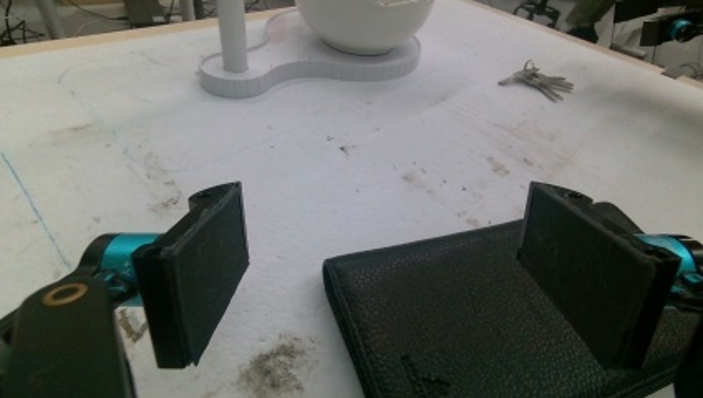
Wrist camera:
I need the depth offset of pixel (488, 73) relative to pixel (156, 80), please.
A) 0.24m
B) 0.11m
B
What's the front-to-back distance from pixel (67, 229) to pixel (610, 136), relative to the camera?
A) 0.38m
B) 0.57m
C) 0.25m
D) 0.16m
D
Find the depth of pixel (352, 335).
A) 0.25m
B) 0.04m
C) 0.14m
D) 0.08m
C
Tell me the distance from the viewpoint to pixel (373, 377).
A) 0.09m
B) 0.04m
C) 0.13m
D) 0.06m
C
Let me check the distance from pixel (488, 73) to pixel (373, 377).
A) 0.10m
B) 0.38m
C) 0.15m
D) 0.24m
B
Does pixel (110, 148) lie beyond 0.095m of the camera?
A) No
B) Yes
B
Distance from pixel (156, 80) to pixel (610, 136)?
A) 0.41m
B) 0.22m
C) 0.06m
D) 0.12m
A
